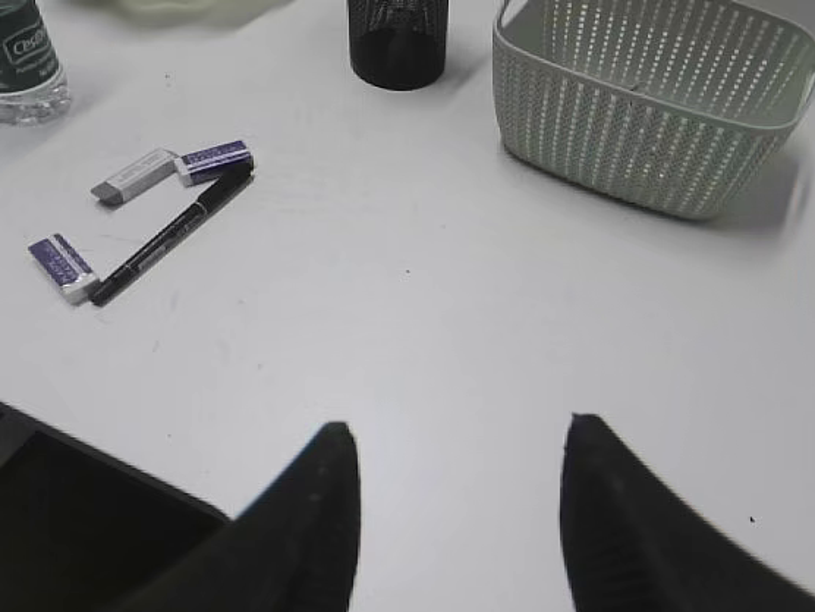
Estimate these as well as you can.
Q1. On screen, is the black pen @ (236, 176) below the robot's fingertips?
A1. No.

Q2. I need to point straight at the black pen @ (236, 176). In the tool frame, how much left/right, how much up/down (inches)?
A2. Left by 5.6 inches / down by 1.3 inches.

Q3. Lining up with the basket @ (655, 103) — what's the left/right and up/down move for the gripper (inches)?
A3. Right by 4.6 inches / up by 0.7 inches.

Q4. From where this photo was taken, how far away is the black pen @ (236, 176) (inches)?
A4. 18.7 inches.

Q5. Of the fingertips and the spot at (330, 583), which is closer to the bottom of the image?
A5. The spot at (330, 583).

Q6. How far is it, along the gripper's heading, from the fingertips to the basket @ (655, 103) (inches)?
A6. 13.2 inches.

